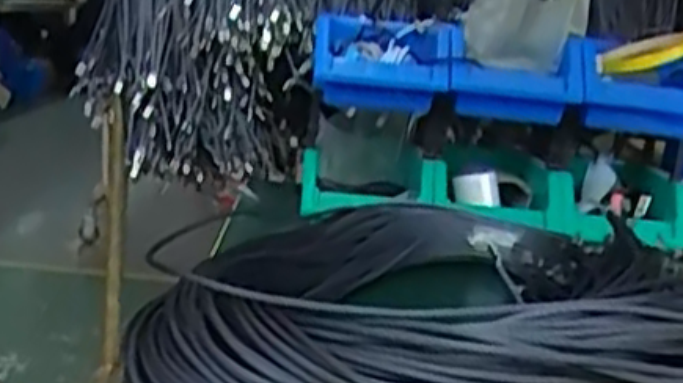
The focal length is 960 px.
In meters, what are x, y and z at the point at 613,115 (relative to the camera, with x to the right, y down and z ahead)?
(0.260, -0.073, 0.915)

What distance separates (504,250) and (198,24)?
0.596 metres

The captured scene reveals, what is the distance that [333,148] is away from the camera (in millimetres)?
1070

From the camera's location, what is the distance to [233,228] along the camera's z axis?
38.13 inches

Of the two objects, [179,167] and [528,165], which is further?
[179,167]

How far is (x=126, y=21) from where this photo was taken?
1322 mm

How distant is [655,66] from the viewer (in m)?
0.945

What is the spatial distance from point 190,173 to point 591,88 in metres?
0.605

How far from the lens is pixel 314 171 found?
95.5cm

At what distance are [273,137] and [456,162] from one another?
17.87 inches

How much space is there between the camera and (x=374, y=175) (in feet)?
3.506

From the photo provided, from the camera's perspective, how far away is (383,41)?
973 mm

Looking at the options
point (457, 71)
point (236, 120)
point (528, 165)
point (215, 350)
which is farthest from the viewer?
point (236, 120)

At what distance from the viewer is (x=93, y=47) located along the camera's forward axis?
5.156 ft

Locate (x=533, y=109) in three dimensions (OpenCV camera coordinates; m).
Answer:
(0.177, -0.076, 0.885)

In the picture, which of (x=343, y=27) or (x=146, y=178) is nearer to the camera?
(x=343, y=27)

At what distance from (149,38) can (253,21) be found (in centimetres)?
15.9

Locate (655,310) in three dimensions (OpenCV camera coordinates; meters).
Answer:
(0.171, 0.064, 0.517)

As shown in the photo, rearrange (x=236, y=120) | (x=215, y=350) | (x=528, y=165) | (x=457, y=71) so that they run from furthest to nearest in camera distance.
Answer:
1. (x=236, y=120)
2. (x=528, y=165)
3. (x=457, y=71)
4. (x=215, y=350)

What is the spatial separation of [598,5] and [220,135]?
62.2cm

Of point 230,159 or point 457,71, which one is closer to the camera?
point 457,71

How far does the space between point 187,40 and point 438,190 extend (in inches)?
18.00

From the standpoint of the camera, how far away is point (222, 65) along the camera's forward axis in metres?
1.266
